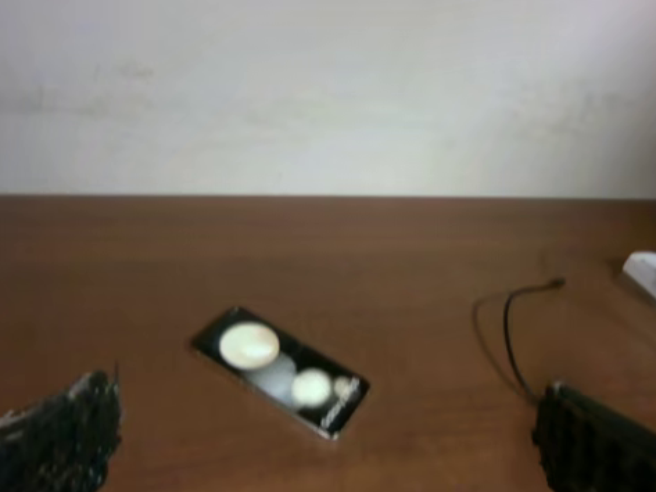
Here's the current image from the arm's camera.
Question: Pixel (602,440) and pixel (46,345): which one is nearer to the camera? Reply in plain English.
Answer: Pixel (602,440) is the nearer one.

Question: Pixel (527,22) is how far from the camera? Round it. Reply in plain English.
Answer: Approximately 62 cm.

Question: Estimate, in the real 3D scene, the distance from pixel (176,148) to pixel (22,460). Round it. Reply in plain English.
Answer: Just about 59 cm.

